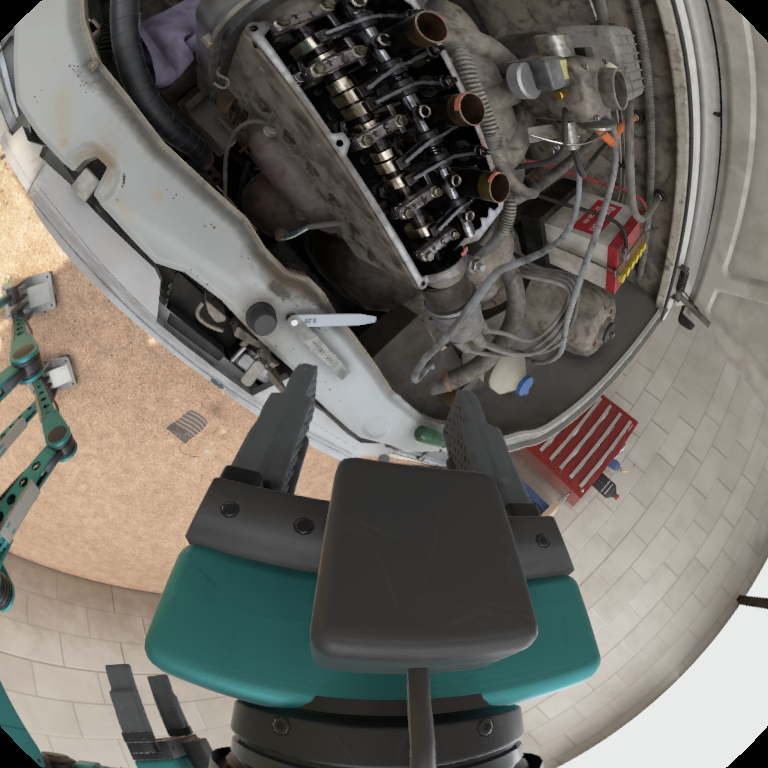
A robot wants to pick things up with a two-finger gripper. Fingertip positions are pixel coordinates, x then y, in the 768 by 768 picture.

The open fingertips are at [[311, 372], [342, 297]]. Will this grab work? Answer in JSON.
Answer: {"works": true}

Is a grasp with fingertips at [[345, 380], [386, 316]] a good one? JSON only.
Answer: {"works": false, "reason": "slips"}

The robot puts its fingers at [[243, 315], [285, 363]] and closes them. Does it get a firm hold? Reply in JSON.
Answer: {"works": false, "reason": "blocked"}

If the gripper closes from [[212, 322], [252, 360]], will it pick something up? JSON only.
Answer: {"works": false, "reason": "misses"}

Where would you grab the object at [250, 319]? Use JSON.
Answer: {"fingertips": [[238, 328], [283, 304]]}

